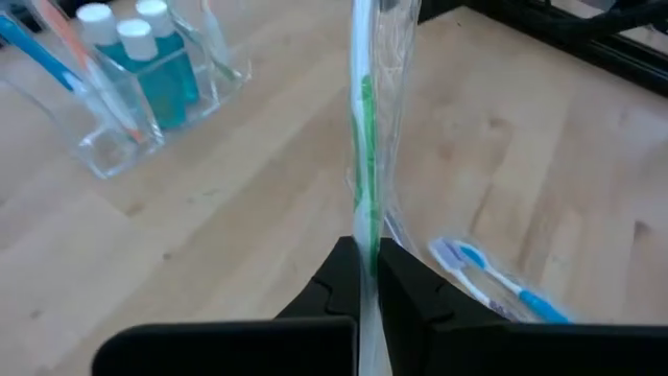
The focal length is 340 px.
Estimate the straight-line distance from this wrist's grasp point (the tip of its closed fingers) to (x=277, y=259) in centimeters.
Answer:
16.8

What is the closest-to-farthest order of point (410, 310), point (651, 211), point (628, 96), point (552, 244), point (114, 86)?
point (410, 310) < point (114, 86) < point (552, 244) < point (651, 211) < point (628, 96)

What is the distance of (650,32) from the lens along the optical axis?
0.50 meters

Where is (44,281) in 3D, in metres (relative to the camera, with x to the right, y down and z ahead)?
(-0.204, 0.063, 0.233)

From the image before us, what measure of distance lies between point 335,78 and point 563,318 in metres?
0.31

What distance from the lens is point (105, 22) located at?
0.24 m

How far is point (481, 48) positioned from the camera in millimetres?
458

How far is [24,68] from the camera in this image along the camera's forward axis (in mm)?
332

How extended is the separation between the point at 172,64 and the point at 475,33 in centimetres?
40.4

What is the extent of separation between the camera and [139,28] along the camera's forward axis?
241 mm

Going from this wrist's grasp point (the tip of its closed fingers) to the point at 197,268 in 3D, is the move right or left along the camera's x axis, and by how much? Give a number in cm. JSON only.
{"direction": "left", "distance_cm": 11.4}

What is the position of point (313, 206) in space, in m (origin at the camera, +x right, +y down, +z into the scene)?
(-0.020, 0.013, 0.294)

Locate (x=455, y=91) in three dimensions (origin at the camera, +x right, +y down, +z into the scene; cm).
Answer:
(14.2, -11.9, 40.2)

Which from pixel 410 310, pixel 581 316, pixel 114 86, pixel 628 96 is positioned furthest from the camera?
pixel 628 96

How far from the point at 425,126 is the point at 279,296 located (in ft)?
0.76

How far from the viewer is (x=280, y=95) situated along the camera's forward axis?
0.36m

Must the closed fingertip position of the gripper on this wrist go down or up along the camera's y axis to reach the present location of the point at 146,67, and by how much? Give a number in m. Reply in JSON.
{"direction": "up", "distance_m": 0.114}

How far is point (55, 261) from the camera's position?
241 mm

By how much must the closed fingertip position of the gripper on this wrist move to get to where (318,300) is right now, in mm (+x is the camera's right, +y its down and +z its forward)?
(-14, 2, -43)

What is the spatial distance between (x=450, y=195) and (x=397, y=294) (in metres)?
0.26

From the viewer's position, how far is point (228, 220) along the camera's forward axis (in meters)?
0.28

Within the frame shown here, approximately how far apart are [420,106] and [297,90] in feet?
0.45

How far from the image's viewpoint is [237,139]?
32.1cm

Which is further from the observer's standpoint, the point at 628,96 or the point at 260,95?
the point at 628,96

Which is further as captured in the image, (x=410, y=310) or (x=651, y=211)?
(x=651, y=211)

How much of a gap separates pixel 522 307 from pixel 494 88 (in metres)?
0.27

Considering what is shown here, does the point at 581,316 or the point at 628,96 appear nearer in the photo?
the point at 581,316
